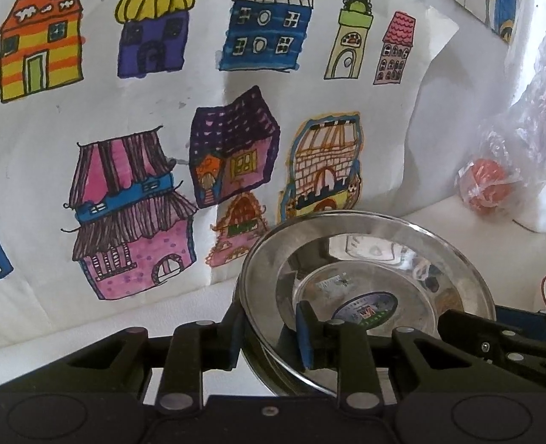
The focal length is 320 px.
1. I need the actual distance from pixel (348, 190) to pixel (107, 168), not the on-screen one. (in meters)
About 0.183 m, straight-line.
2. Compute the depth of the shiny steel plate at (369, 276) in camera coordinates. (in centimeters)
Estimated at 19.9 cm.
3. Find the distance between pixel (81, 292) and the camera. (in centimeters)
17.2 cm or so.
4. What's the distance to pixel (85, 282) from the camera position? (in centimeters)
That's 17.1 cm.
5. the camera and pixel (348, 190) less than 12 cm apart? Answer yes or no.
no
